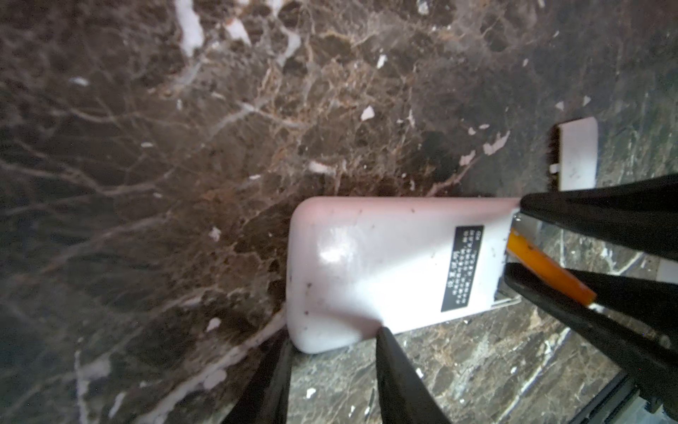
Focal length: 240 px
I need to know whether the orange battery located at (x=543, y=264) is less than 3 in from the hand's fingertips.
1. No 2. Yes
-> 1.
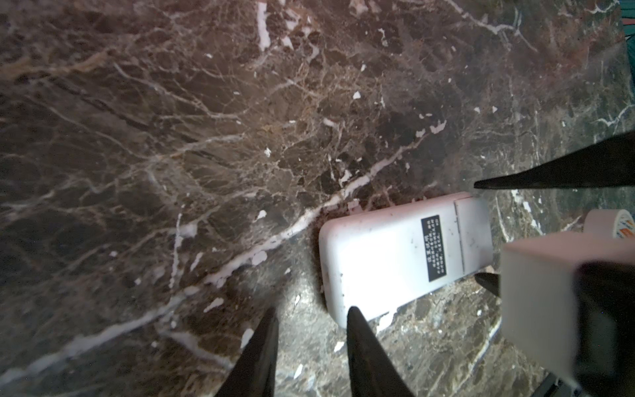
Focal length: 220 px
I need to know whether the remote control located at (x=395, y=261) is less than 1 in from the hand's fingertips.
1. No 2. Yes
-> 1.
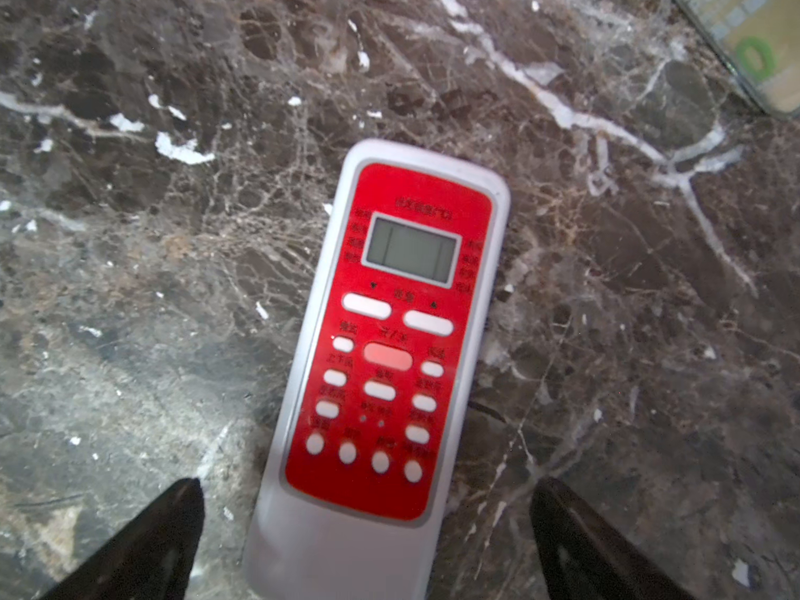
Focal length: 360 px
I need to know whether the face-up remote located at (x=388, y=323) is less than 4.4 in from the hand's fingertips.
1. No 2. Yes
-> 2.
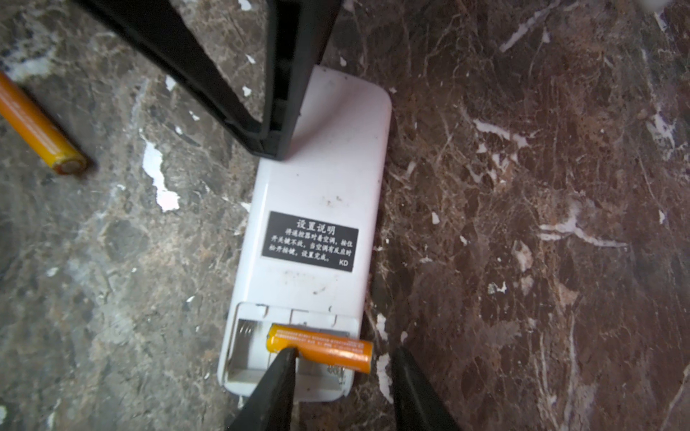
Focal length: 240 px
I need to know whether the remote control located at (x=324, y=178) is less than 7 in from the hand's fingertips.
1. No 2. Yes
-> 2.
